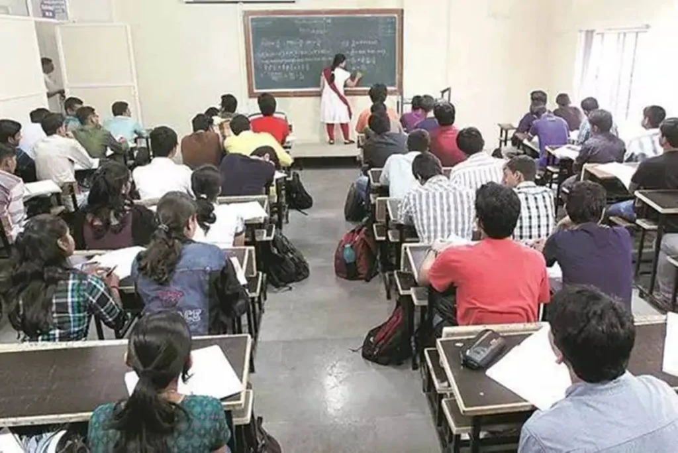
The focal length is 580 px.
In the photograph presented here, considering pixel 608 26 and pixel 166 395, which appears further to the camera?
pixel 608 26

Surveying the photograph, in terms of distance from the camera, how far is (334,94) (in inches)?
319

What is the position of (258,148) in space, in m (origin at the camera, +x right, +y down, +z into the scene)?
(-0.69, -0.67, 4.94)

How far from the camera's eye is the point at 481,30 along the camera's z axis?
820 centimetres

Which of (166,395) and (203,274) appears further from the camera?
(203,274)

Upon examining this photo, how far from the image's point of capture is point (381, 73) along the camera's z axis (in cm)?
830

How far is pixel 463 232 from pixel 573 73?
5160mm

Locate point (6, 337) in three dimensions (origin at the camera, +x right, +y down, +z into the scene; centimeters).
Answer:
(-211, 71, 365)

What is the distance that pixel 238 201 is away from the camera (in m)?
4.03

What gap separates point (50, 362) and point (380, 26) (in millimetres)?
7116

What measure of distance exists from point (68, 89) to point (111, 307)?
666 centimetres

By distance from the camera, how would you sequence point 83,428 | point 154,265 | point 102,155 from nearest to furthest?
1. point 83,428
2. point 154,265
3. point 102,155

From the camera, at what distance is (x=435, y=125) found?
5430mm

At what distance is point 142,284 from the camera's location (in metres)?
2.28

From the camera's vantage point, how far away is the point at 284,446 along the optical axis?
260cm

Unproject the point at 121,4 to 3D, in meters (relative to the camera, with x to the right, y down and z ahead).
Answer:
(-2.99, -3.04, 7.93)

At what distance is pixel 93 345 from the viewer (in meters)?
2.05

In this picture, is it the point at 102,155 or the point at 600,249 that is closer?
the point at 600,249

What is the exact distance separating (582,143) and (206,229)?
13.1 ft

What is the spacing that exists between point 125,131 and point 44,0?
2477 mm

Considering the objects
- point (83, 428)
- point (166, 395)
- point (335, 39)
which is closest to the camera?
point (166, 395)

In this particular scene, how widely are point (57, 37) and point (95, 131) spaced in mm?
2652

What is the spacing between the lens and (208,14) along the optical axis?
26.2 ft
